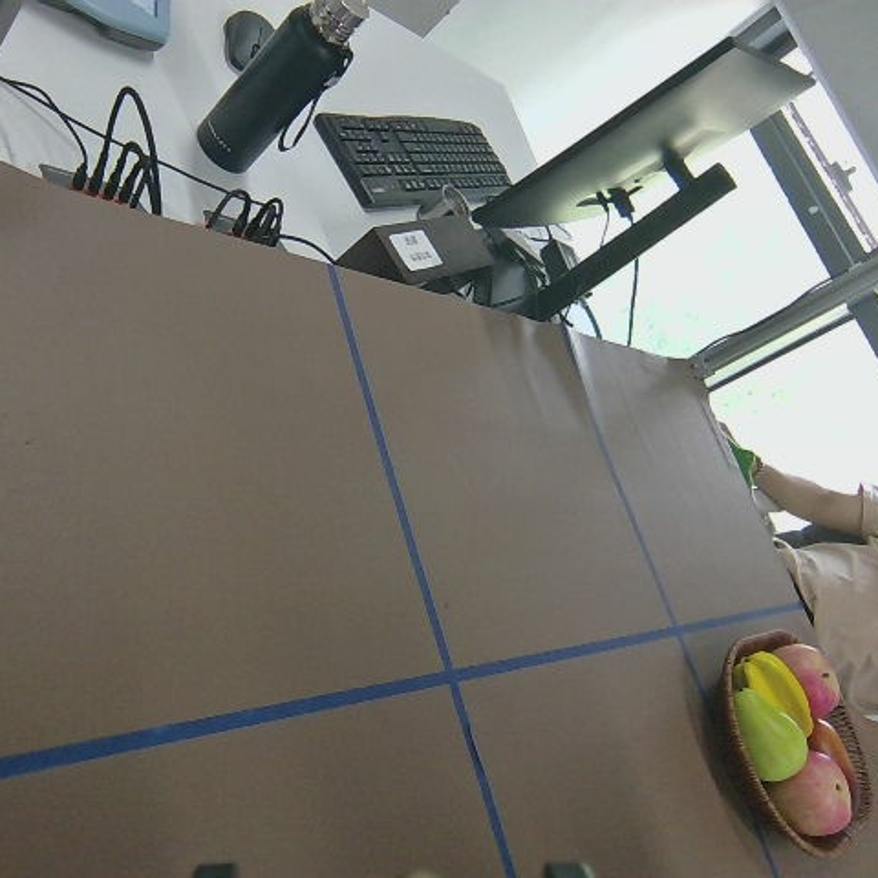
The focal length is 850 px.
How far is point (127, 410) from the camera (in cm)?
58.3
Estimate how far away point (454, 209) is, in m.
1.162
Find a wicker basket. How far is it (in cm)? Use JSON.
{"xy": [827, 845], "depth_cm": 88.2}
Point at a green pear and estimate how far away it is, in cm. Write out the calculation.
Pixel: (774, 739)
Edges: (745, 742), (792, 722)
Apparent size = √((792 - 745)² + (742 - 722)²) = 51 px
Physical size ≈ 5.1 cm
Distance = focal length × physical size / apparent size = 850 × 5.1 / 51 = 85.0 cm
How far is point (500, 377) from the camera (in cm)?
94.2
